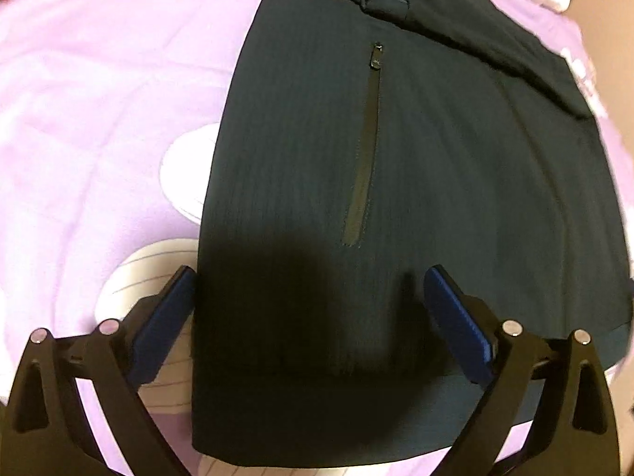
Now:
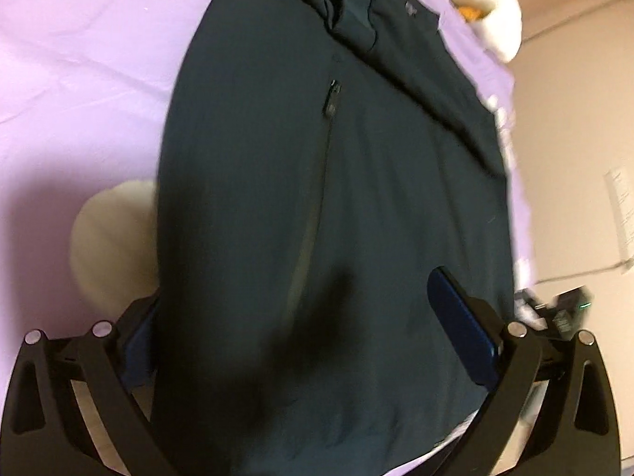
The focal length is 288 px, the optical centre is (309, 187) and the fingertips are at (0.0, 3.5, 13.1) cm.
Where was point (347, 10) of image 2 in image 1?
out of view
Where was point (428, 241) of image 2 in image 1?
[509, 178]
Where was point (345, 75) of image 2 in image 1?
[387, 39]
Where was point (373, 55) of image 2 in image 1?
[411, 20]
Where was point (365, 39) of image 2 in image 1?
[399, 9]
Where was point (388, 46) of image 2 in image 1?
[423, 10]
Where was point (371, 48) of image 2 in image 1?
[406, 15]
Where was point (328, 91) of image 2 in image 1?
[372, 53]
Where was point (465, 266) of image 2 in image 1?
[558, 200]
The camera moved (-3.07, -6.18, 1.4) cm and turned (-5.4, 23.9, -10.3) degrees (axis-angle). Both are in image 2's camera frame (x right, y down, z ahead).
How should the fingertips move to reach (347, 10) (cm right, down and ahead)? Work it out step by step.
Same point in image 1: out of view, so can't triangulate
Depth by eye ≈ 23.7 cm
Right of the camera ≈ 3.7 cm
Down from the camera ≈ -16.9 cm
Offset = (right, down, depth) - fingertips = (3.7, -16.9, 23.7) - (0.0, 3.5, 13.1) = (3.7, -20.4, 10.6) cm
Would the fingertips close on that exact spot? no
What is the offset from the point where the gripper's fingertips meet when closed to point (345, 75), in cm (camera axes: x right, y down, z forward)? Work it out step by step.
Same point in image 1: (387, 39)
Lens distortion: too large to triangulate
Depth by eye ≈ 22.1 cm
Right of the camera ≈ 2.9 cm
Down from the camera ≈ -9.1 cm
Offset = (right, down, depth) - fingertips = (2.9, -9.1, 22.1) - (0.0, 3.5, 13.1) = (2.9, -12.6, 9.0) cm
Would the fingertips close on that exact spot? no
